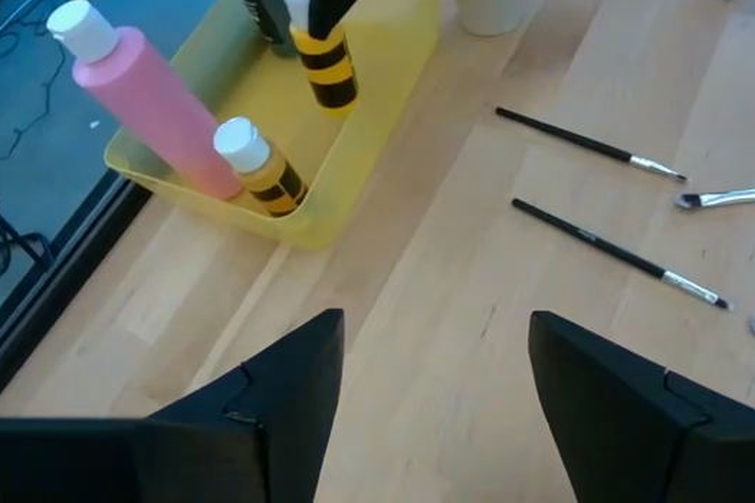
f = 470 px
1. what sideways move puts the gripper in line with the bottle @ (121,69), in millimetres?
Left by 171 mm.
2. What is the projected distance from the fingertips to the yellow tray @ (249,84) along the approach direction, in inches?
14.8 in.
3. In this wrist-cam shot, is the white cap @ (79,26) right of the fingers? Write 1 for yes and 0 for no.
0
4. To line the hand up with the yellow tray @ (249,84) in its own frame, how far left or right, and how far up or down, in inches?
Left by 5.9 in, up by 2.1 in.
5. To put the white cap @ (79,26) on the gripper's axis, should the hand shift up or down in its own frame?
Up.
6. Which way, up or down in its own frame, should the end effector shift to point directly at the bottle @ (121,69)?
Up.
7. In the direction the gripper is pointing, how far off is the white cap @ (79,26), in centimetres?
18.5 cm.
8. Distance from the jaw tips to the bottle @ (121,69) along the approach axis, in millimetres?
195 mm.
